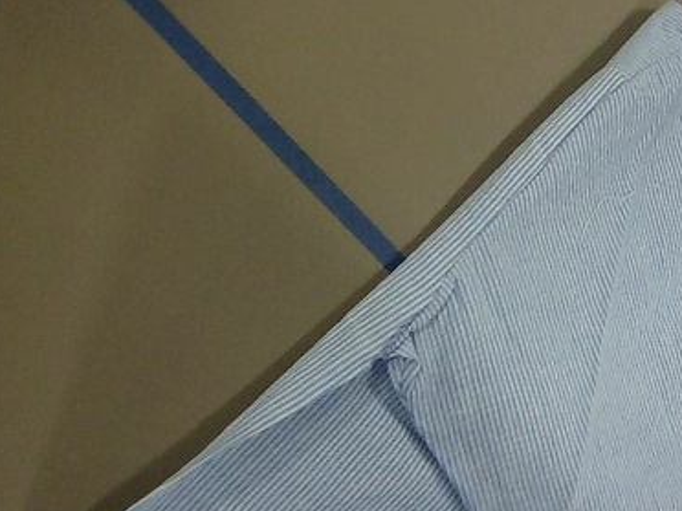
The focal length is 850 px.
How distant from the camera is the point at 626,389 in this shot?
405 millimetres

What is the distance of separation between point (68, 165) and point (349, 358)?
0.13 meters

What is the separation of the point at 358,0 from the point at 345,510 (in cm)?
21.4

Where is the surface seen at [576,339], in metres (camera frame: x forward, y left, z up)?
(0.394, -0.110, -0.040)

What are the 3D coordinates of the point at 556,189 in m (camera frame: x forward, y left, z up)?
(0.400, -0.103, 0.031)

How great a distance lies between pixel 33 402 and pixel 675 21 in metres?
0.35

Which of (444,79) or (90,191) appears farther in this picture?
(444,79)

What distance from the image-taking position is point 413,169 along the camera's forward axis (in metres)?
0.37

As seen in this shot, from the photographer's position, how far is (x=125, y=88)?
0.33 metres

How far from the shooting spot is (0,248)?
0.31 metres

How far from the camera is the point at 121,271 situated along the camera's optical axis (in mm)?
326

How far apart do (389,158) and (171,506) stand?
163 millimetres

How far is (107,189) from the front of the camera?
1.067 ft

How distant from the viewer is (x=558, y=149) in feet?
1.32

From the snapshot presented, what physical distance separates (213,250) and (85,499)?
0.326 ft

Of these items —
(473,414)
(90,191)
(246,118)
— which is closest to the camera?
(90,191)

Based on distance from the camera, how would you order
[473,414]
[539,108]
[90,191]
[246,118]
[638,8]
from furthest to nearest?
[638,8] → [539,108] → [473,414] → [246,118] → [90,191]

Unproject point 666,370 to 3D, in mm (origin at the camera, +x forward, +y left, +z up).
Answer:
(417, -163, -58)

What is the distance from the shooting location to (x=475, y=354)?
1.234 ft

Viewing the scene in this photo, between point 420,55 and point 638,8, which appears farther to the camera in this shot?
point 638,8

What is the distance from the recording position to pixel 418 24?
37.7cm

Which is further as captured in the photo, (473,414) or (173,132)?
(473,414)

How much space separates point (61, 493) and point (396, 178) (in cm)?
17.7
